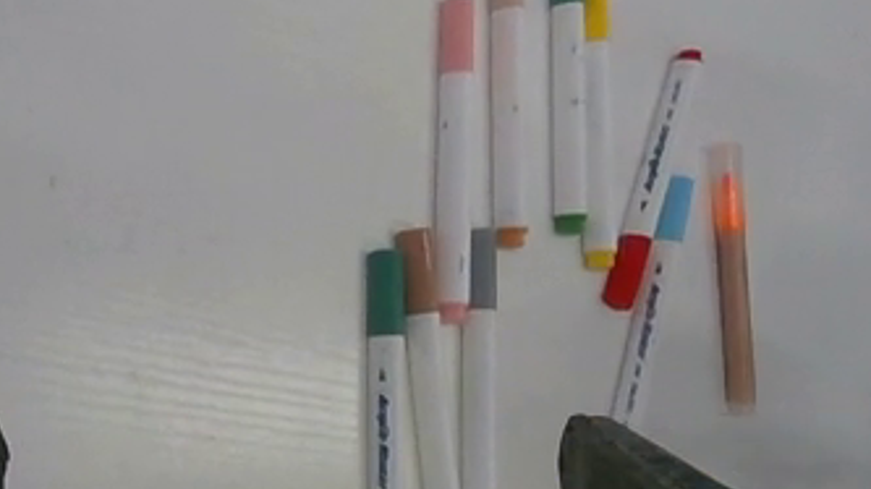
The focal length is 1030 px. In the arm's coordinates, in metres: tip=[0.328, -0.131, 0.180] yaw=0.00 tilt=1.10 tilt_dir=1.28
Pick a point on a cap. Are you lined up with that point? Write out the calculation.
Cap: pixel (385, 270)
Going straight down, the gripper lands at: (17, 450)
Error right in the picture ≈ 0.121 m
Error up in the picture ≈ 0.061 m
Picture right, in the arm's axes = (cos(yaw), sin(yaw)) = (cos(0.00), sin(0.00)) = (1.000, 0.000)
Picture up, in the arm's axes = (-sin(yaw), cos(yaw)) = (0.000, 1.000)
Move = error right × picture right + error up × picture up = 0.121 × (1.000, 0.000) + 0.061 × (0.000, 1.000) = (0.121, 0.061) m
Goal = tip + move = (0.328, -0.131) + (0.121, 0.061) = (0.449, -0.070) m
Distance to move = √(0.121² + 0.061²) = 0.136 m
Lined up (within 0.02 m)? 0.136 ≥ 0.02, so no
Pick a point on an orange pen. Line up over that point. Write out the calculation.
Orange pen: pixel (723, 158)
Going straight down, the gripper lands at: (17, 450)
Error right in the picture ≈ 0.302 m
Error up in the picture ≈ 0.128 m
Picture right, in the arm's axes = (cos(yaw), sin(yaw)) = (cos(0.00), sin(0.00)) = (1.000, 0.000)
Picture up, in the arm's axes = (-sin(yaw), cos(yaw)) = (0.000, 1.000)
Move = error right × picture right + error up × picture up = 0.302 × (1.000, 0.000) + 0.128 × (0.000, 1.000) = (0.302, 0.128) m
Goal = tip + move = (0.328, -0.131) + (0.302, 0.128) = (0.630, -0.003) m
Distance to move = √(0.302² + 0.128²) = 0.328 m
Already lined up (within 0.02 m)? 0.328 ≥ 0.02, so no
